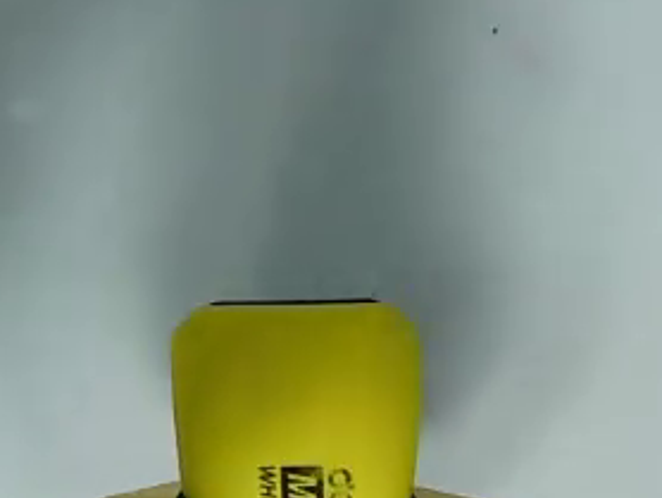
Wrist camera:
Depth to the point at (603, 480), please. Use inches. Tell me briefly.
Its depth is about 5.7 inches.
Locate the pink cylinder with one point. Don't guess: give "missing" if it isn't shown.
missing
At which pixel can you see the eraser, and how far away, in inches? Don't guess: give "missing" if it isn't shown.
(298, 480), 3.3 inches
